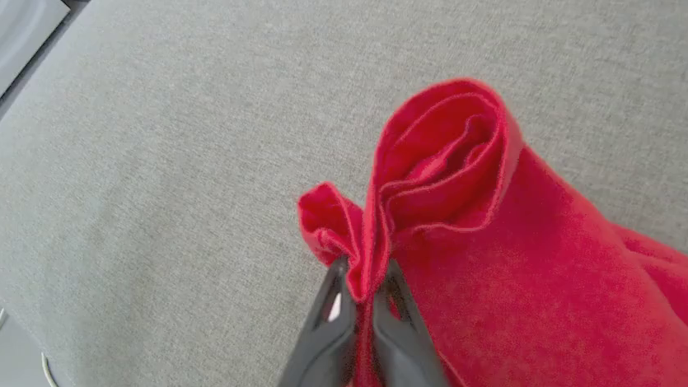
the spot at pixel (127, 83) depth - 0.339 m
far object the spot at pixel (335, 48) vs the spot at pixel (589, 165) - the spot at pixel (335, 48)
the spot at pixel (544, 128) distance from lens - 0.178 m
